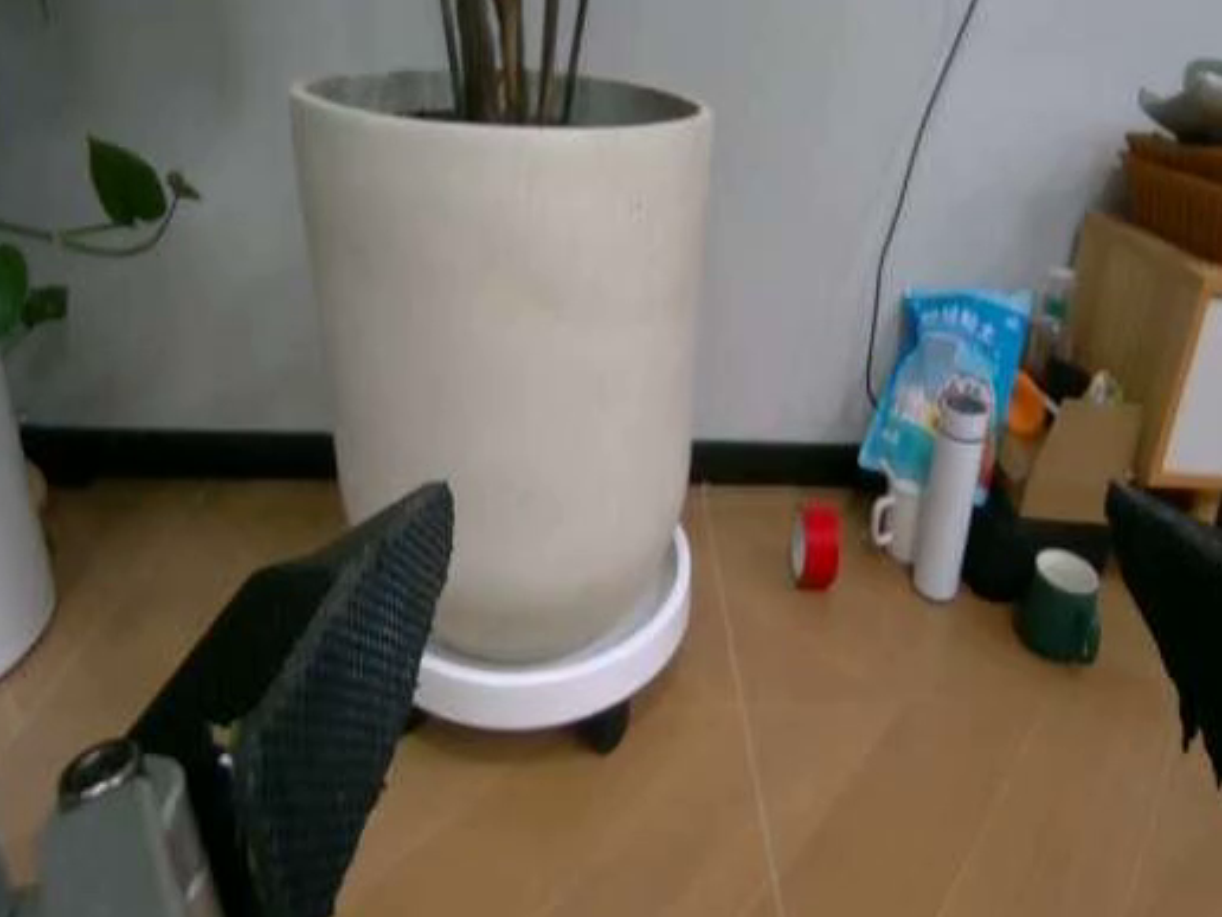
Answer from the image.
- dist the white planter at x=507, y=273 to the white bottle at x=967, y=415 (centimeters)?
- 66.4 cm
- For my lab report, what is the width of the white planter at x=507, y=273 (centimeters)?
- 35.0 cm
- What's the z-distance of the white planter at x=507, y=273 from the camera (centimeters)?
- 63.2 cm
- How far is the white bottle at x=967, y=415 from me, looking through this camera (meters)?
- 1.036 m
